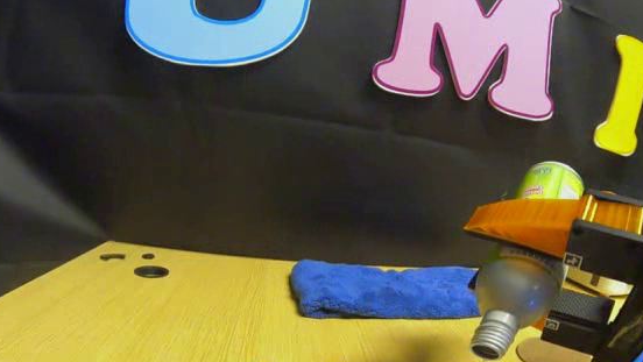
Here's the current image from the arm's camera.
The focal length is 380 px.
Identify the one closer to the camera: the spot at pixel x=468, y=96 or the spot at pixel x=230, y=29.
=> The spot at pixel x=230, y=29.
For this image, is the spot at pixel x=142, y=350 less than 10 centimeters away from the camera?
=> No
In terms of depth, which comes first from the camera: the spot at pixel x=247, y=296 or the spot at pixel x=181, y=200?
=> Should be the spot at pixel x=247, y=296.
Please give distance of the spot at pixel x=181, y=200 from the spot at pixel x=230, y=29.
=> It comes to 32.0 centimeters.
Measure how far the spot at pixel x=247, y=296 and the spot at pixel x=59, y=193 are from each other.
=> Straight line: 39.5 centimeters.
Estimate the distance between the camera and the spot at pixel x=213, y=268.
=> About 56.8 centimeters from the camera.
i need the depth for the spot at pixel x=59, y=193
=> 52.9 centimeters.
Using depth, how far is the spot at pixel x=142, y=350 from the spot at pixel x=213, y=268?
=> The distance is about 29.2 centimeters.
